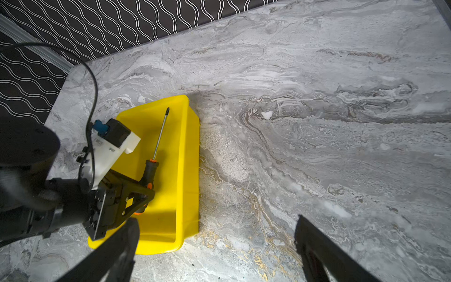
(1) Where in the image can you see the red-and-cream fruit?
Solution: I can't spot any red-and-cream fruit.
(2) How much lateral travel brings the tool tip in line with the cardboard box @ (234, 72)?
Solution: I can't spot any cardboard box.
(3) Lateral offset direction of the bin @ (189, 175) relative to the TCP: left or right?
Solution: Left.
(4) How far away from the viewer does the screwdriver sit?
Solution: 30.3 cm.
